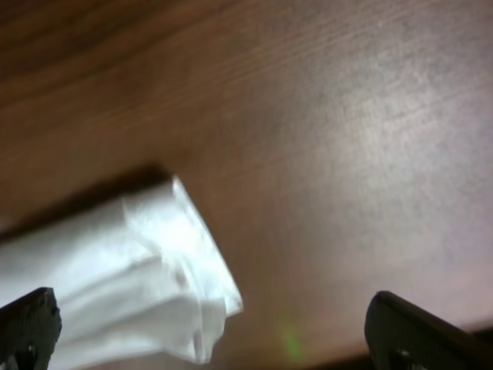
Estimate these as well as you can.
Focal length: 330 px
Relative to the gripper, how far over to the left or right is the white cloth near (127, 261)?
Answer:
Probably 5.2 cm to the left.
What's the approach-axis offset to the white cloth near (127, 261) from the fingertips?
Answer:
Around 9.2 cm to go.
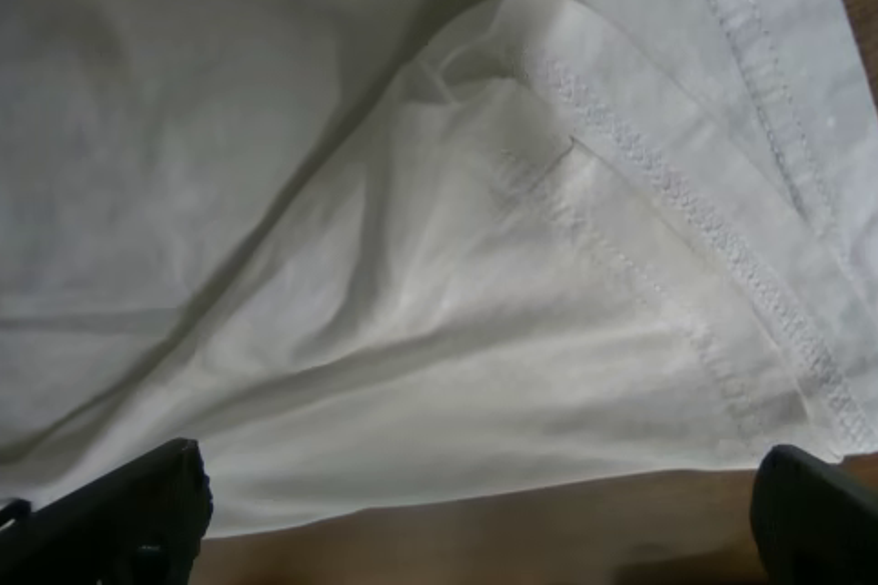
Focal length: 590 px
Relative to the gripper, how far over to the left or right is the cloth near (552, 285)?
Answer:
Probably 2.0 cm to the right.
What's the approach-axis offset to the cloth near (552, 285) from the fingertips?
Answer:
Around 7.9 cm to go.
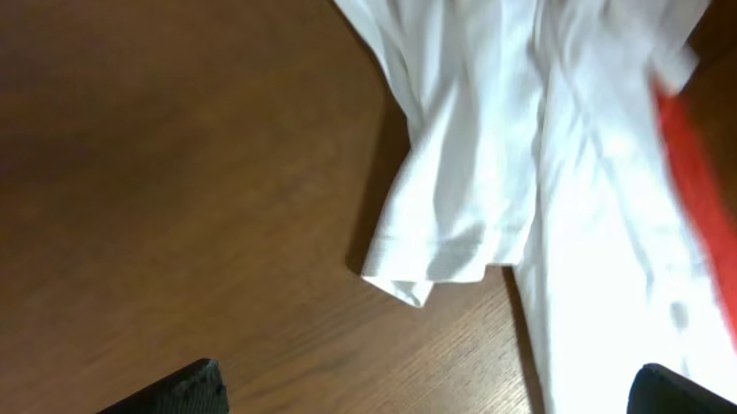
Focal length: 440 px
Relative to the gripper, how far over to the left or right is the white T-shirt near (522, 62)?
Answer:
Probably 5.3 cm to the right.
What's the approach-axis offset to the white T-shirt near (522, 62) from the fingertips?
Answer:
Around 19.2 cm to go.
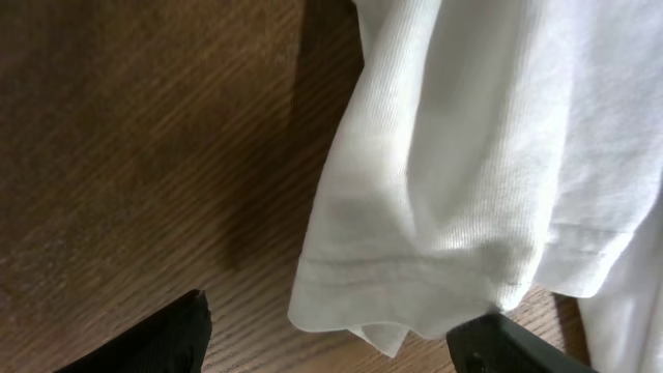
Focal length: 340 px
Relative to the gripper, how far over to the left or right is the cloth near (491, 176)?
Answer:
Probably 3.7 cm to the right.
